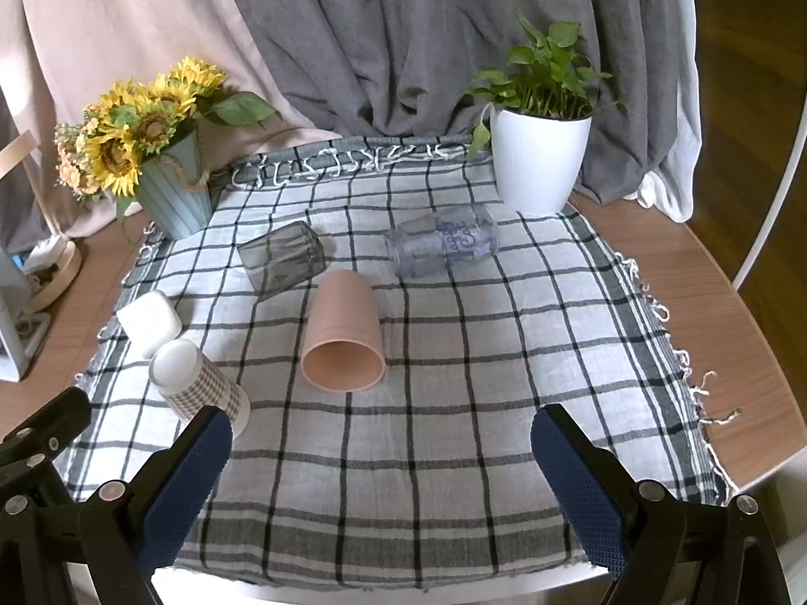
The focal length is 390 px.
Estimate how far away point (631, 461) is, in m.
0.275
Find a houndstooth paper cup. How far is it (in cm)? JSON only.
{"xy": [190, 382], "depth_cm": 29.0}
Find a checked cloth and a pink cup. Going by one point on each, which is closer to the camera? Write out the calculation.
Checked cloth: at (412, 479), depth ≈ 30.2 cm
Pink cup: at (341, 354), depth ≈ 38.2 cm
Compare the depths: 30.2 < 38.2
Closer: checked cloth
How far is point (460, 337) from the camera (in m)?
0.400
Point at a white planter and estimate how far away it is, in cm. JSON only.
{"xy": [538, 154], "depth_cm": 44.6}
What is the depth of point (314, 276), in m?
0.487
